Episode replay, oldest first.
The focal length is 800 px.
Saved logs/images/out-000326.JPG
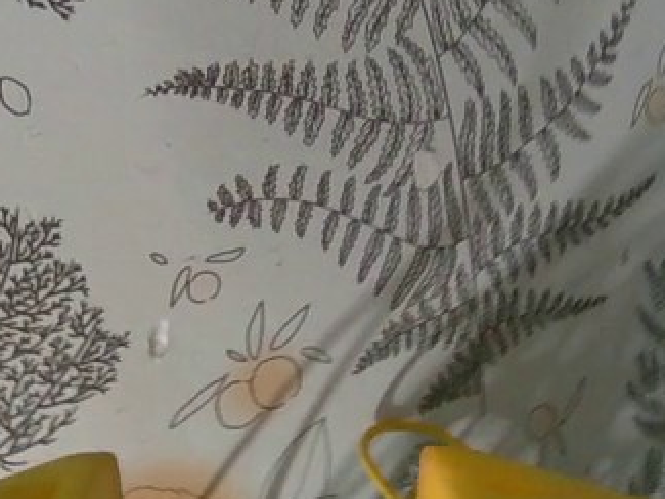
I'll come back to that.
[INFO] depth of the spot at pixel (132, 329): 13 centimetres
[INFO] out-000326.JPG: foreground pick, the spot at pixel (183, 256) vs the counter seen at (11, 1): the counter seen at (11, 1)
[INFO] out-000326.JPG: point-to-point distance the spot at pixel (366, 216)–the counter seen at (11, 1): 7 centimetres
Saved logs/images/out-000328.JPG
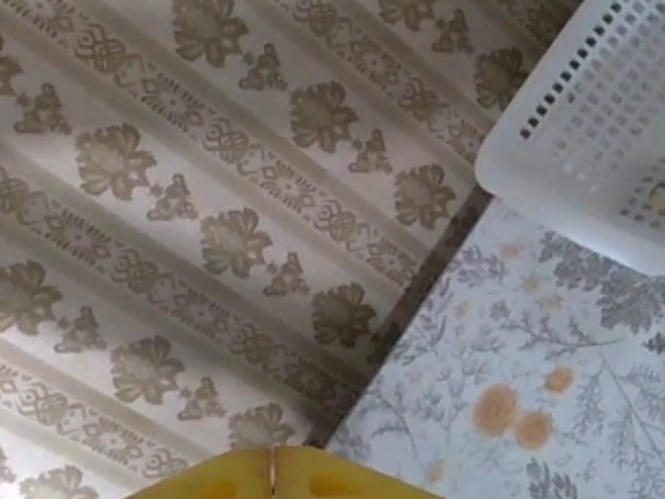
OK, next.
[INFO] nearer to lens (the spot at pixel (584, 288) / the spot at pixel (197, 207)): the spot at pixel (584, 288)
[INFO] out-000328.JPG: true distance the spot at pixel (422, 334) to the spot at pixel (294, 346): 13 centimetres
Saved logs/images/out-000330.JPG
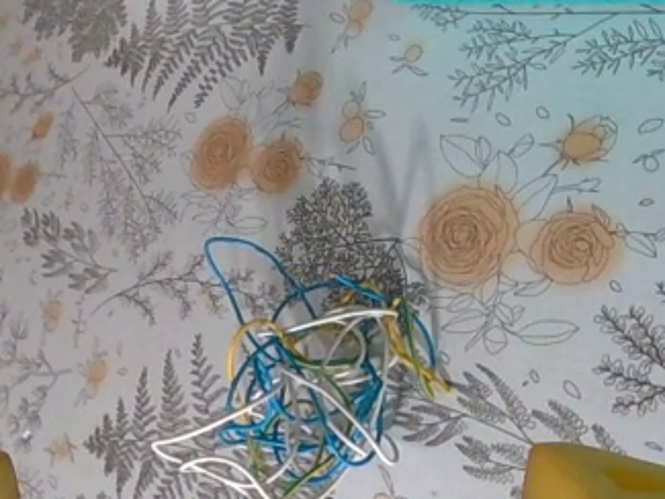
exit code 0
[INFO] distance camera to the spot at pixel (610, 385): 27 centimetres
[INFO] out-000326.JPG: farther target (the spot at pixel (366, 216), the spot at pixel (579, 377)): the spot at pixel (579, 377)
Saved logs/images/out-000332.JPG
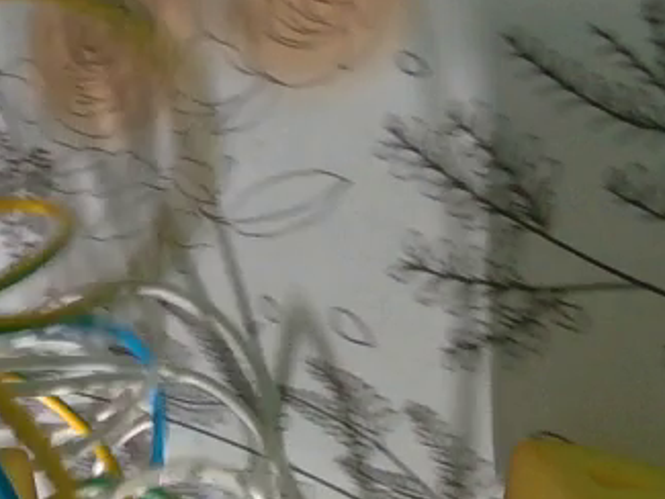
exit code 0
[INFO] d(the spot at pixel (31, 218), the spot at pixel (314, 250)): 6 centimetres
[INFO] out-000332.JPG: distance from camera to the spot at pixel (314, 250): 11 centimetres
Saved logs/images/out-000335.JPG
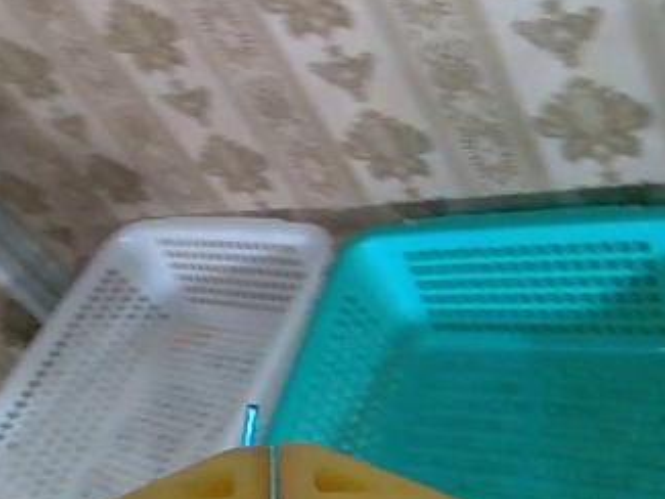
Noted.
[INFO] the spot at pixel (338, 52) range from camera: 52 centimetres
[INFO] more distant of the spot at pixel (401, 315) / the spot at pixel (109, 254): the spot at pixel (109, 254)
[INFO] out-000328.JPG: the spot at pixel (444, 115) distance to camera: 79 centimetres
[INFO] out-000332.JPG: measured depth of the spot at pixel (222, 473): 12 centimetres
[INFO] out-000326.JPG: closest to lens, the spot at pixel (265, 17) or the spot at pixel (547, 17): the spot at pixel (265, 17)
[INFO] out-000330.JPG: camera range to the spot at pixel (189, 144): 42 centimetres
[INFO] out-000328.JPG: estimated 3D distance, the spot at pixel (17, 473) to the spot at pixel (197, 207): 28 centimetres
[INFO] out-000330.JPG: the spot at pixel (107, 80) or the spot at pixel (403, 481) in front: the spot at pixel (403, 481)
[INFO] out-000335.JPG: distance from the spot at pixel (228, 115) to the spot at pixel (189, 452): 28 centimetres
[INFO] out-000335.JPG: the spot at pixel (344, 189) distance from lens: 63 centimetres
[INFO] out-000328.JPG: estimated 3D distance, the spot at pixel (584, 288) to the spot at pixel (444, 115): 25 centimetres
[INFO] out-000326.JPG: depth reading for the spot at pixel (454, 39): 15 centimetres
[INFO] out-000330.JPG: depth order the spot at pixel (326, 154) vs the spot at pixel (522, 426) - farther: the spot at pixel (326, 154)
